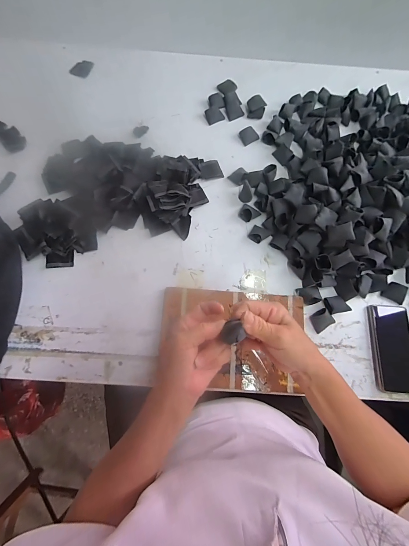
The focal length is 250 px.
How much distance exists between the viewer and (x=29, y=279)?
50.4 cm

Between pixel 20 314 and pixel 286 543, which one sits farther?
pixel 20 314

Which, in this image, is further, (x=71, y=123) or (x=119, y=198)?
(x=71, y=123)

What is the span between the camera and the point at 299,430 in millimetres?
435

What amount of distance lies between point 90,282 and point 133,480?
35.1 cm

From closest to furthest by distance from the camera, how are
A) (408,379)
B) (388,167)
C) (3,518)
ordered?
1. (408,379)
2. (388,167)
3. (3,518)

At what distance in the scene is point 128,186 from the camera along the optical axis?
21.77 inches

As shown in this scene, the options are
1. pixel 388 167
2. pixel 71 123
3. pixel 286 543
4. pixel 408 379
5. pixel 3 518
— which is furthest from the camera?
pixel 3 518

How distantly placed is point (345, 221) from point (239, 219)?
212 millimetres

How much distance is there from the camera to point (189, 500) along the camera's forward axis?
24.1cm

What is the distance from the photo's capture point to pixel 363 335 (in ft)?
1.643

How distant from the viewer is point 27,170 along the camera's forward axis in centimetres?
58.1

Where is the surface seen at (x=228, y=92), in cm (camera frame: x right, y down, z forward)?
(6.3, -47.2, 66.3)

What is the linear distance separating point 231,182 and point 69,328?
46.8cm

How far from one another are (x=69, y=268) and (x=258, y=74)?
2.321 ft

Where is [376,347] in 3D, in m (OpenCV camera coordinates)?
(0.332, 0.144, 0.488)

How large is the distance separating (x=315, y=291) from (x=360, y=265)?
0.100 meters

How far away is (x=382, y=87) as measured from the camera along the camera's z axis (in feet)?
2.223

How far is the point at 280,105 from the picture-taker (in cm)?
65.3

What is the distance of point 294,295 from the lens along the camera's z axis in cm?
51.7

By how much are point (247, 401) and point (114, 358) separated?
0.856 feet

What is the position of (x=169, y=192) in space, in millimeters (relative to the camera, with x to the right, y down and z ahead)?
(-72, -168, 527)

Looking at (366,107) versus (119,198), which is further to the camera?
(366,107)
